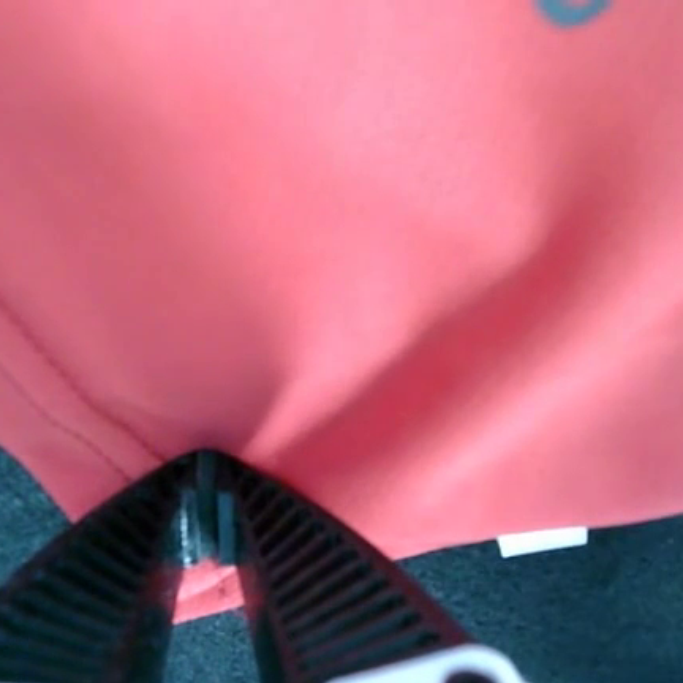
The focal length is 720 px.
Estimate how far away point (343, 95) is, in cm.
10.3
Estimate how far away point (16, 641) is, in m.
0.082
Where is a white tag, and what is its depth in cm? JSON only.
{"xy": [539, 544], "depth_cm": 14.6}
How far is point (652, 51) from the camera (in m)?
0.096
